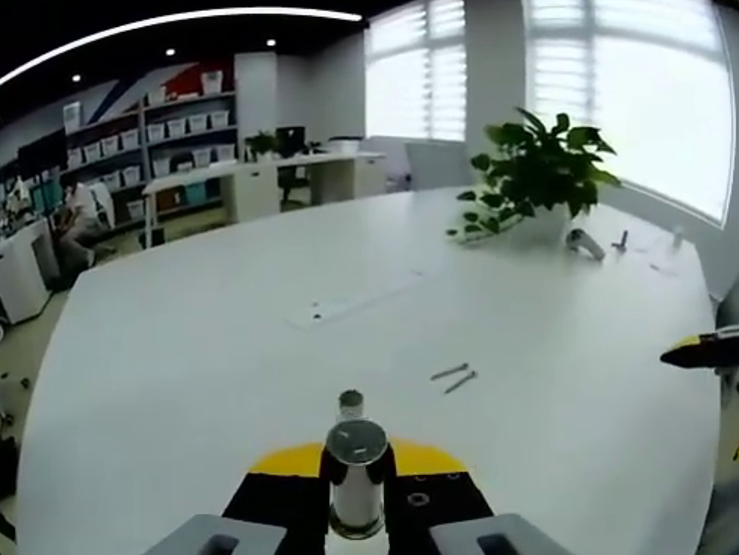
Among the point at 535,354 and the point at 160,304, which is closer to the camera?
the point at 535,354

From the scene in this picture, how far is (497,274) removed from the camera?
59.2 cm

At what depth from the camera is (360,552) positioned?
171mm

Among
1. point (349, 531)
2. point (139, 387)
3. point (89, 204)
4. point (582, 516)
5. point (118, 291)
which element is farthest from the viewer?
point (89, 204)

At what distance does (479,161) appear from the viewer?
2.589 ft

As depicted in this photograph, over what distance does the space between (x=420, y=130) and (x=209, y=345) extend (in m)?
3.485

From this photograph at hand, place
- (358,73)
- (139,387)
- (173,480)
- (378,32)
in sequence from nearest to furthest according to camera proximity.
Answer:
(173,480)
(139,387)
(378,32)
(358,73)

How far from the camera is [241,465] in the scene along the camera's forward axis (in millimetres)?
236

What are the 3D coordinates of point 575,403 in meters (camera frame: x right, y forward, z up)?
(0.243, 0.296, -0.139)

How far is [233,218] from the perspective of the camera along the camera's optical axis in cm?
281.3

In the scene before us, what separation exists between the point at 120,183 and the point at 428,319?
5088mm

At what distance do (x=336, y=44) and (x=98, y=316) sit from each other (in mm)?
5177

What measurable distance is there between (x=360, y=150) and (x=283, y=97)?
1975 millimetres

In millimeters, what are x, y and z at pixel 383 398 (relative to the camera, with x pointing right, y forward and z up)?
(15, 319, -126)

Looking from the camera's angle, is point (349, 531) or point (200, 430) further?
point (200, 430)

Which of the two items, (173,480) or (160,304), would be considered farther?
(160,304)

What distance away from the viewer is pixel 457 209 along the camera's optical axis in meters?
1.042

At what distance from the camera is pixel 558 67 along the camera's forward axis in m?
1.768

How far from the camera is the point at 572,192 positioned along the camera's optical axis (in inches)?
26.00

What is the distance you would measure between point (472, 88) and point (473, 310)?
278.3cm

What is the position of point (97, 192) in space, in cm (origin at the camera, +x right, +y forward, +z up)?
(-332.5, 279.8, 114.8)

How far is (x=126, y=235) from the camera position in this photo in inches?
140.80

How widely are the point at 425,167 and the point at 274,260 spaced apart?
0.964 metres
